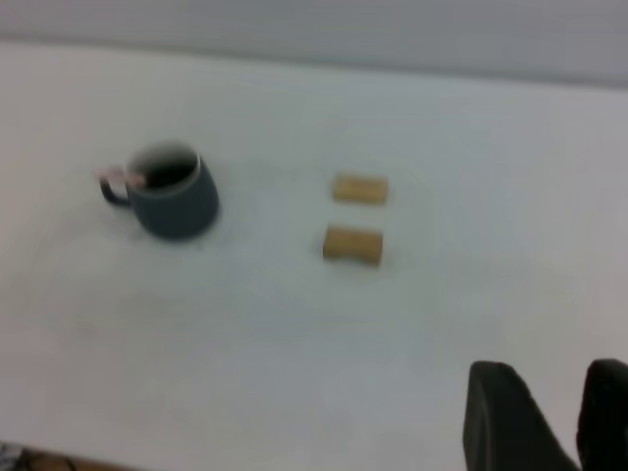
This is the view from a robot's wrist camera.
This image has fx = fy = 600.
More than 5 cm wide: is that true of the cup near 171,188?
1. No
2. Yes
2. Yes
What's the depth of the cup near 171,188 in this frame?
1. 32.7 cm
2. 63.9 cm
2. 63.9 cm
